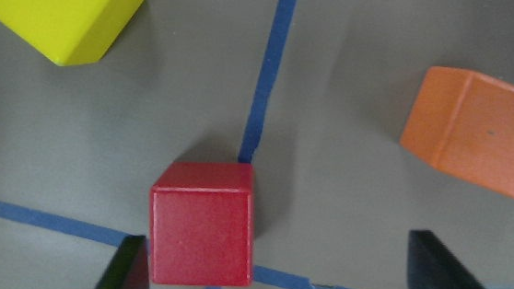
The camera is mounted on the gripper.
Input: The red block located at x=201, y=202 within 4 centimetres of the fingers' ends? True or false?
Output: false
